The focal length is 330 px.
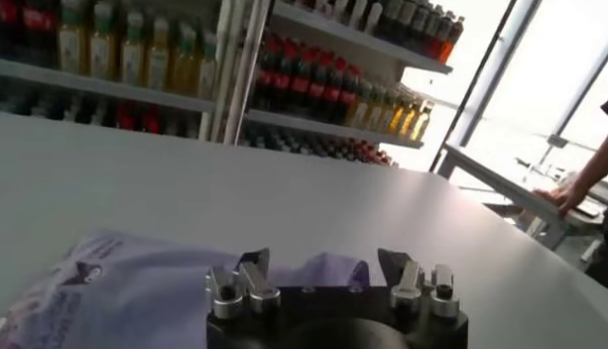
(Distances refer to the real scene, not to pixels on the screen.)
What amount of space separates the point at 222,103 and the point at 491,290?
2.892 ft

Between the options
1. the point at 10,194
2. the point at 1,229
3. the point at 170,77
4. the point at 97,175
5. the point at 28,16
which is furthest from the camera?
the point at 170,77

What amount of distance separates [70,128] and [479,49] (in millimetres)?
2353

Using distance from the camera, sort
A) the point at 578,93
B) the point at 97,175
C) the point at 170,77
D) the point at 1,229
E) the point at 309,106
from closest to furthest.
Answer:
1. the point at 1,229
2. the point at 97,175
3. the point at 170,77
4. the point at 309,106
5. the point at 578,93

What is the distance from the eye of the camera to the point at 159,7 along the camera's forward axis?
115.8 centimetres

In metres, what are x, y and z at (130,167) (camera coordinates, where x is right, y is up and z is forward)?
(-0.238, 0.010, 0.448)

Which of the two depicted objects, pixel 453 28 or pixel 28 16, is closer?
pixel 28 16

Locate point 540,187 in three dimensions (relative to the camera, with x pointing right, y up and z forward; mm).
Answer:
(853, -48, 1167)

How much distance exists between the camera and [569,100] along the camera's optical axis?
296.6cm

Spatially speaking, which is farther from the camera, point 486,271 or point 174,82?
point 174,82

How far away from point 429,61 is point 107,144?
1.310 meters

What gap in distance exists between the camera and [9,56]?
84.2 cm

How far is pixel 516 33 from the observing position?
2358 mm

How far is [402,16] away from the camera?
1.262 m

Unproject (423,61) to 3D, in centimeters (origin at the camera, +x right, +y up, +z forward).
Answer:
(50.5, 47.7, 138.6)

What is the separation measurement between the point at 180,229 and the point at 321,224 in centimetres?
20.0

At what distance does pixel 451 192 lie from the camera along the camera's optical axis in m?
0.808

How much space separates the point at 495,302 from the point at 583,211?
3.060 feet

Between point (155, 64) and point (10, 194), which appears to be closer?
point (10, 194)

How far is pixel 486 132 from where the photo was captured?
2.770 metres

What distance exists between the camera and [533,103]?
2809 millimetres

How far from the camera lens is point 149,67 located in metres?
0.976

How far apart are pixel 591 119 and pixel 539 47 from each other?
117.9 centimetres
